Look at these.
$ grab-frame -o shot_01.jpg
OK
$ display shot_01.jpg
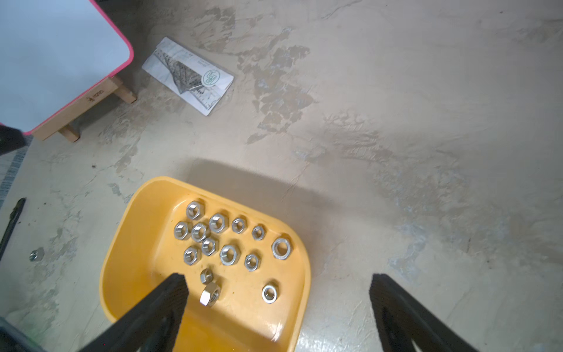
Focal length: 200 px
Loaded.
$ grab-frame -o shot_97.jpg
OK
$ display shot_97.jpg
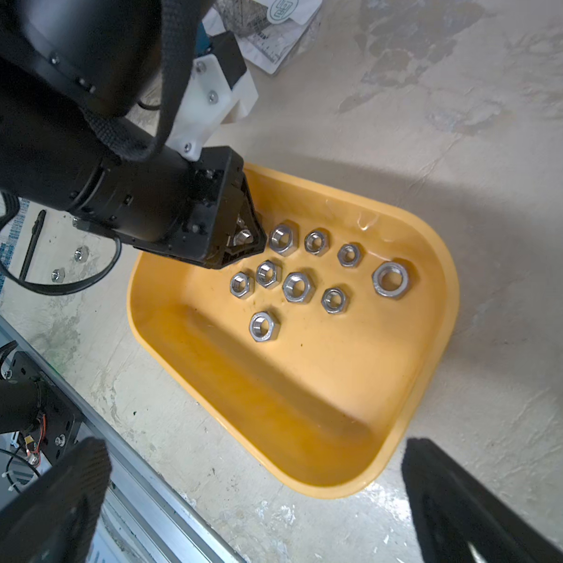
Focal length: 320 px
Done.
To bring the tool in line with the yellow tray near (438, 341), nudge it right.
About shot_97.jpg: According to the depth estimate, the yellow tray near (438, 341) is 16.0 cm from the camera.
